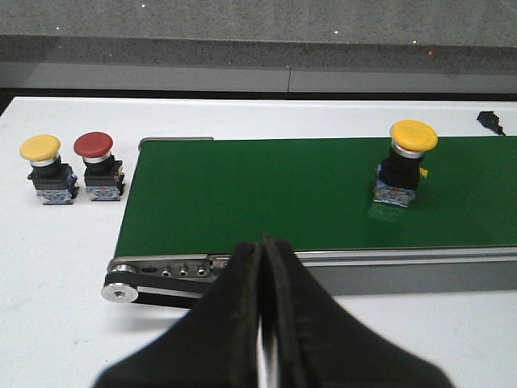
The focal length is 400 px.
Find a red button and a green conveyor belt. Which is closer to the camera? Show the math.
Red button: pixel (94, 145), depth ≈ 41.4 cm
Green conveyor belt: pixel (205, 196), depth ≈ 37.3 cm
Comparison: 37.3 < 41.4
Answer: green conveyor belt
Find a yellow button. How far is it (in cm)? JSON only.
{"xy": [414, 135], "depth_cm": 33.2}
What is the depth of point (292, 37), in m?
0.56
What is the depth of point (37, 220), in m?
0.43
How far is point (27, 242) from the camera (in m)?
0.41
